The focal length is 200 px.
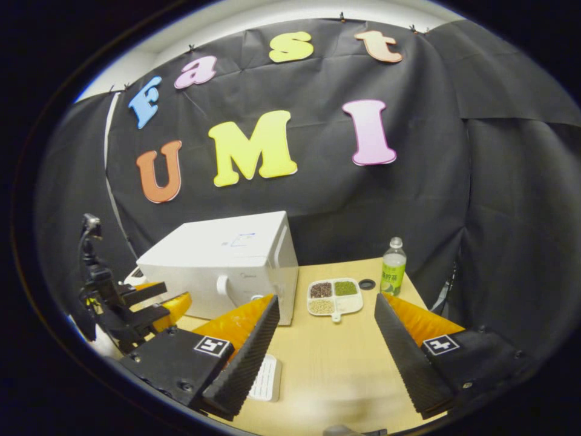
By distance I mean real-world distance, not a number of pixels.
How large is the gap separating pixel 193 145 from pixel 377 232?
0.891m

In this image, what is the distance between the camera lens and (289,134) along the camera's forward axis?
67.9 cm

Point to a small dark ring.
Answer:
[366, 284]

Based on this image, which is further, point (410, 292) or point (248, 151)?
point (248, 151)

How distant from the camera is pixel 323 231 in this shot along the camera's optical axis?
76.2 cm

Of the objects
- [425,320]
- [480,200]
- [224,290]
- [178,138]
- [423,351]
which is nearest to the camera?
[423,351]

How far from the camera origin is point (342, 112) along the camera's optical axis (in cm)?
60.9

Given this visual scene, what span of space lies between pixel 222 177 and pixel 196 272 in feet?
1.714

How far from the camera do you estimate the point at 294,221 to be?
774 mm

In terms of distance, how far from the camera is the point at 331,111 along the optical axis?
617 mm

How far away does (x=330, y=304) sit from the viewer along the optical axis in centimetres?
47.7

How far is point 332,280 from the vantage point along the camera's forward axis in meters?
0.580

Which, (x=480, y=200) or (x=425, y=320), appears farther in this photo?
(x=480, y=200)

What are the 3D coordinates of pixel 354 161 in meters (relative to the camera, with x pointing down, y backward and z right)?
(-0.237, -0.651, 0.227)

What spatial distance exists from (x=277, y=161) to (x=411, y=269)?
2.582 ft

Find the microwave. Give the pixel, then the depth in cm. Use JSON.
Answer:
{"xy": [227, 266], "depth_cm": 35.9}

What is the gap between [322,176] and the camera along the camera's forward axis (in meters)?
0.697

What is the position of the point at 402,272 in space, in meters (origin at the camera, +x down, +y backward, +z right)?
(0.150, -0.393, 0.266)

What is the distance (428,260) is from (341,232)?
0.446 m
